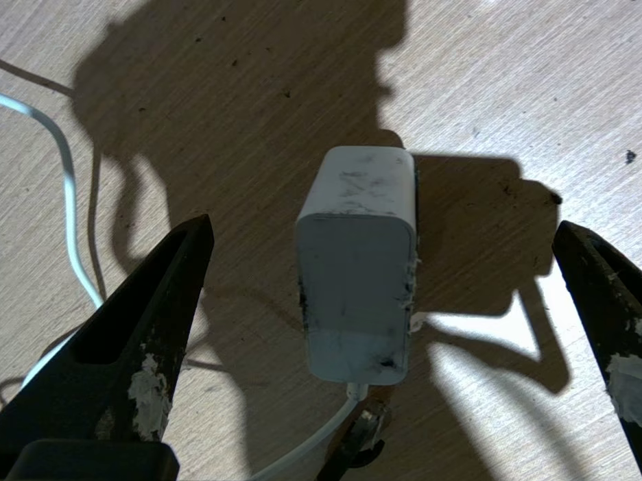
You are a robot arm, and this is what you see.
- Is the white cube adapter at (357, 274)'s width bigger than 50 millimetres? Return a boolean.
- false
- How far into the scene is the white cube adapter at (357, 274), counting from the camera?
- 100 millimetres
- Along whichever side is longest, how long is the white cube adapter at (357, 274)?
- 64 millimetres
